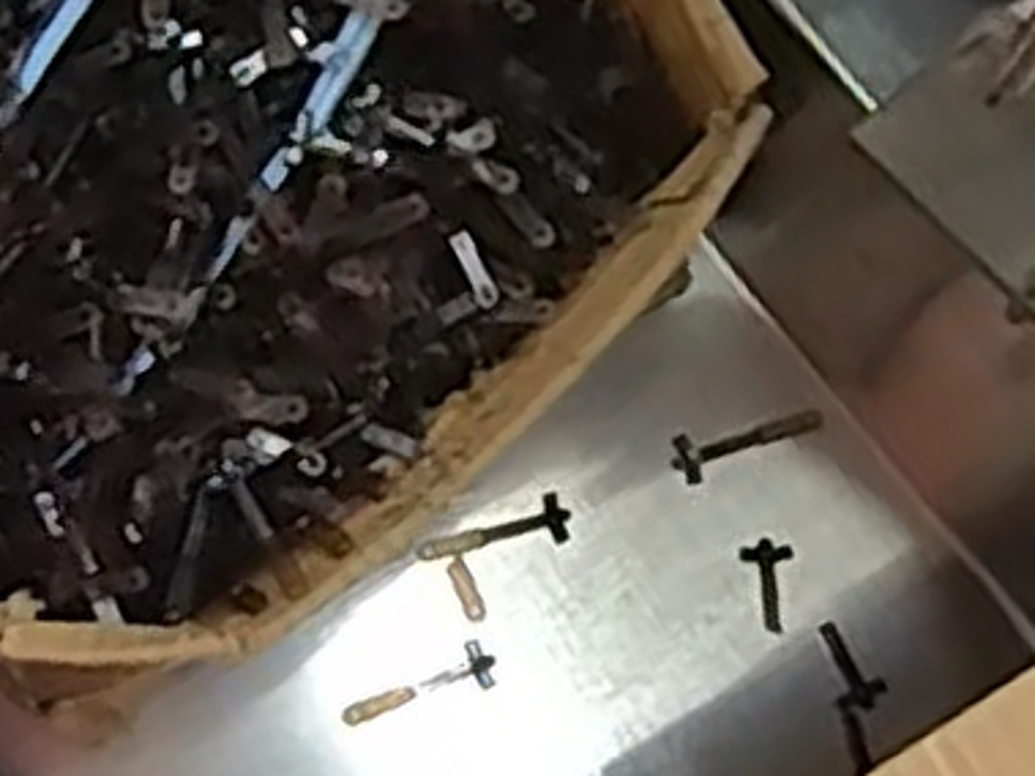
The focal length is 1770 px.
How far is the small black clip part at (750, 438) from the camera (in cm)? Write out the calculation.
Edge pixels: (670, 456), (822, 426)
True size ≈ 5.1 cm
Apparent size = sqrt((822 - 670)^2 + (456 - 426)^2) = 155 px
Distance from the camera = focal length * true size / apparent size = 1770 * 5.1 / 155 = 58.2 cm
